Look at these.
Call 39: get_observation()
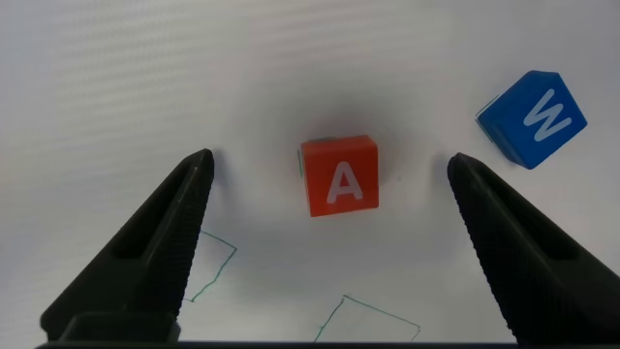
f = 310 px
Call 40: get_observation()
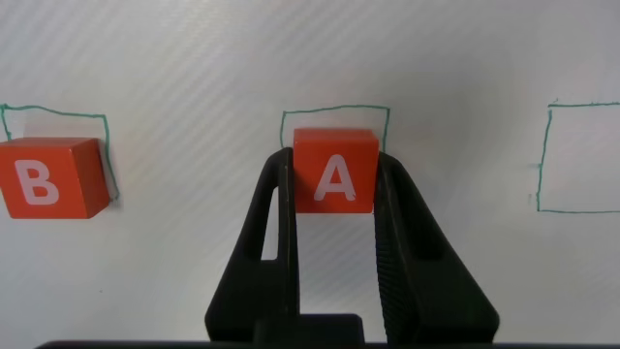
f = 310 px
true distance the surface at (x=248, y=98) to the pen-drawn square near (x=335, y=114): 34 mm.
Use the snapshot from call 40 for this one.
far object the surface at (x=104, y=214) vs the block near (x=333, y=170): The surface at (x=104, y=214).
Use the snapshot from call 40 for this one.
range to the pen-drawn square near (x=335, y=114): 123 mm.
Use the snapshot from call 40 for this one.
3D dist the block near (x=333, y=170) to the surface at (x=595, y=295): 154 mm.
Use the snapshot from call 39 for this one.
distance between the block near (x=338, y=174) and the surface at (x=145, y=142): 80 mm.
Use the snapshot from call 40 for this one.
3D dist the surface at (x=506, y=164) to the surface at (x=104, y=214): 173 mm.
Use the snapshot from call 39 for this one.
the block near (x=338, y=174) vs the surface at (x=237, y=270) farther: The surface at (x=237, y=270).
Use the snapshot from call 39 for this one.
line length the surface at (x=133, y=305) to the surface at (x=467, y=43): 146 mm.
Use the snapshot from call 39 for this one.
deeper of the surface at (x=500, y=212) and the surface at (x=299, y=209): The surface at (x=299, y=209).
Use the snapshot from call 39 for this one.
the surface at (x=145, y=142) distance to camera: 128 mm.
